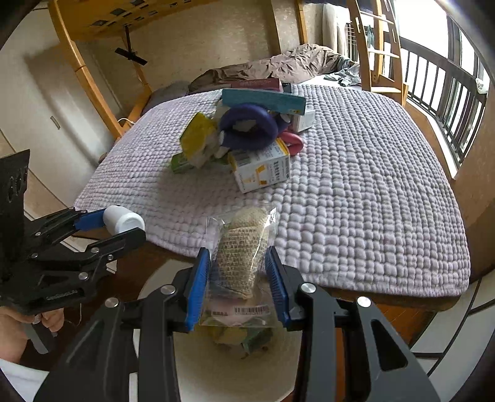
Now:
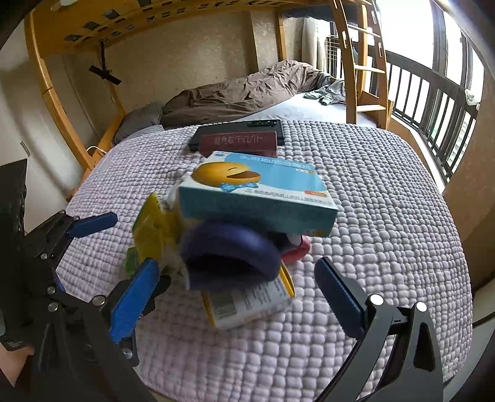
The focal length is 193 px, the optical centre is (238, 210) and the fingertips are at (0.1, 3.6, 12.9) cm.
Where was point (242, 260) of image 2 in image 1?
[256, 125]
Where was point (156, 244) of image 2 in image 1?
[200, 138]
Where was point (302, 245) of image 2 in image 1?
[297, 141]
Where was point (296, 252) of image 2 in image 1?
[293, 147]
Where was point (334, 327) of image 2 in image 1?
[324, 195]
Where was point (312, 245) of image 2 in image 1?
[307, 148]
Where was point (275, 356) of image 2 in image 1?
[279, 212]
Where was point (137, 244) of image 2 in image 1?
[183, 147]
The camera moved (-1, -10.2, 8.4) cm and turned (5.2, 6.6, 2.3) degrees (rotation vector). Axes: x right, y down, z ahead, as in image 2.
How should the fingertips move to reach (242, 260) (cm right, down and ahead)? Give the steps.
Match in image 1: (256, 125)
Lens distortion: too large to triangulate
Depth by eye ≈ 12.2 cm
Right of the camera = (x - centre x) · depth / focal length = (242 - 238) · 12.2 / 193 = 0.3 cm
Down from the camera = (y - centre y) · depth / focal length = (260 - 210) · 12.2 / 193 = 3.2 cm
Offset = (right, down, depth) - fingertips = (0.3, 3.2, 12.2) - (0.1, 3.6, 12.9) = (0.2, -0.4, -0.7) cm
Would closing now pinch that exact spot? yes
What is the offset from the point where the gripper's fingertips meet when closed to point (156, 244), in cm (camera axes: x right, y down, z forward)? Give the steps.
Match in image 1: (200, 138)
Lens distortion: too large to triangulate
Depth by eye ≈ 14.7 cm
Right of the camera ≈ -6.8 cm
Down from the camera ≈ 2.9 cm
Offset = (right, down, depth) - fingertips = (-6.8, 2.9, 14.7) - (0.1, 3.6, 12.9) = (-6.9, -0.7, 1.8) cm
Would closing now pinch that exact spot? no
